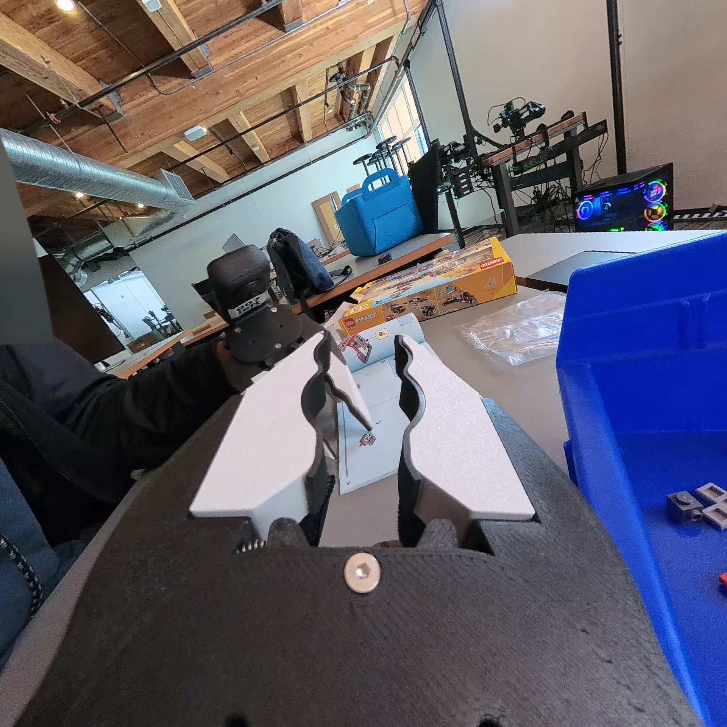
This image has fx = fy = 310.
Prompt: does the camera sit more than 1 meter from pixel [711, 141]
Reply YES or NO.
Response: YES

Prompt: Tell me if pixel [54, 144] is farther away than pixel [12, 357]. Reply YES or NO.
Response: YES

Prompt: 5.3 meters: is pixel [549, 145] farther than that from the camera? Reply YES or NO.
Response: NO

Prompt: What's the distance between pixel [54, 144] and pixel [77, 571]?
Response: Roughly 5.43 meters

